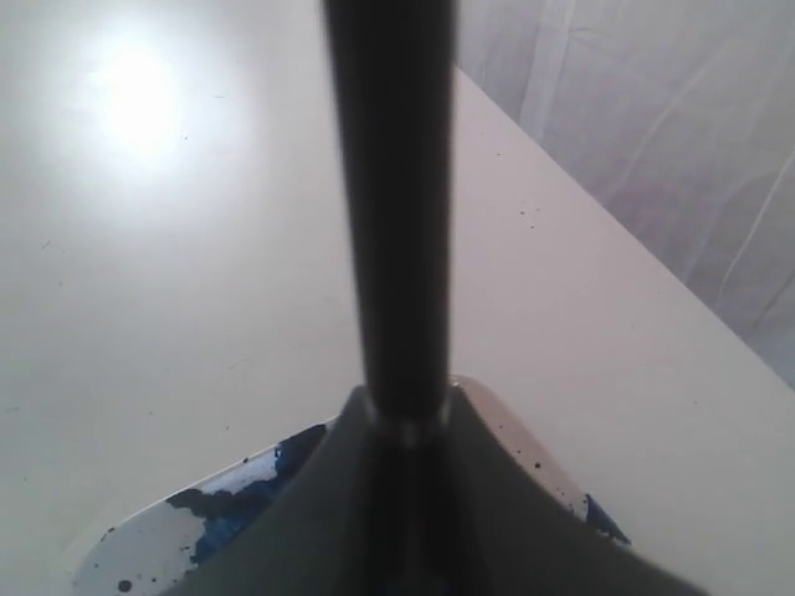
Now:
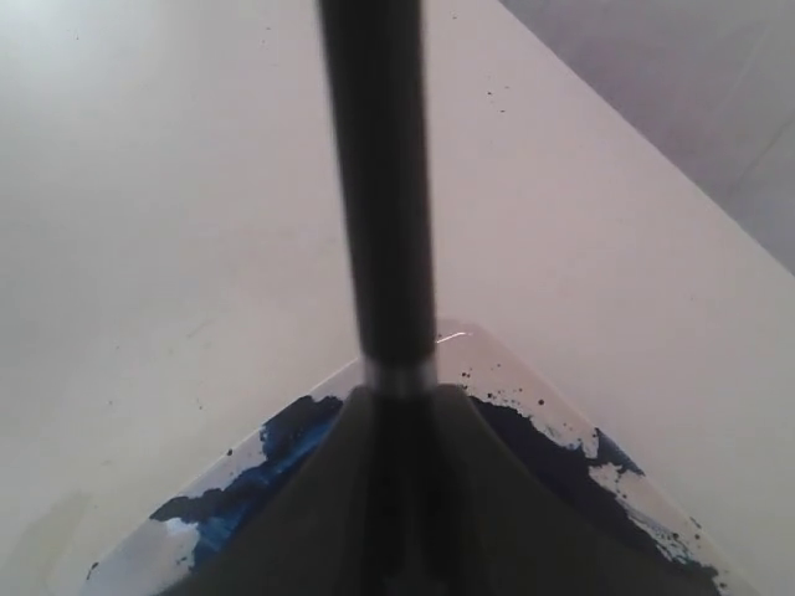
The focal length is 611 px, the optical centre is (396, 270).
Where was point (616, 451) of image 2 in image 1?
[605, 518]
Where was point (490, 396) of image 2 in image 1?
hidden
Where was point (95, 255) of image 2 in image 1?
[165, 292]
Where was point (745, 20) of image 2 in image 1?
[752, 170]
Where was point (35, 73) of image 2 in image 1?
[147, 156]
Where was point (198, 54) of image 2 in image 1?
[280, 157]
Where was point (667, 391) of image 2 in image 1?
[663, 478]
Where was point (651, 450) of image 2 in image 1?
[641, 527]
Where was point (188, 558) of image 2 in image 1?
[190, 548]
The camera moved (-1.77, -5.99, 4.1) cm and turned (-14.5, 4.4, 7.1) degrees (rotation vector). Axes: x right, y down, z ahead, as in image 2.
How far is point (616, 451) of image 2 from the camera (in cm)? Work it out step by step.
Same point in image 1: (605, 518)
Lens distortion: small
With the camera's turn undone = (605, 518) rotated by (14.5, -4.4, -7.1) degrees = (560, 326)
Shift in y = 326 - 451 = -125 px
Pixels from centre = 326 - 270 = 56 px
Depth = (focal length * move down - pixels from centre * move ahead) / shift = (611 * (-5.99) - 56 * 4.1) / (-125) = (-3659.89 - 229.6) / (-125) = -3889.49 / (-125) = 31.1 cm
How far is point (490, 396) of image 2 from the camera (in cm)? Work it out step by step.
Same point in image 1: hidden, so can't triangulate
Depth by eye ~ 32.7 cm
